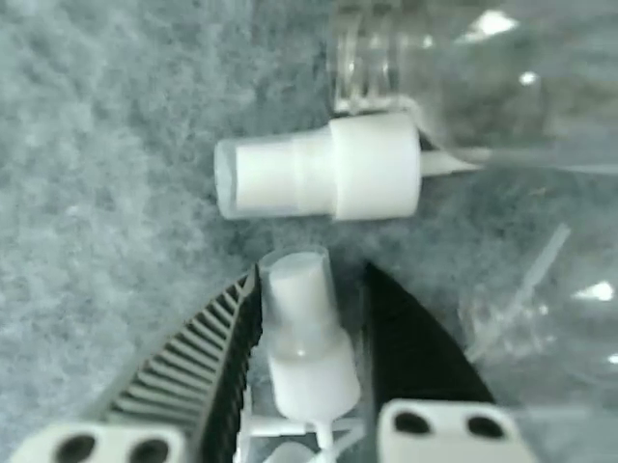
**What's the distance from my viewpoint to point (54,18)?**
8.9cm.

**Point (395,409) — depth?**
7.6cm.

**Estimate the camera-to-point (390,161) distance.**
8.2cm.

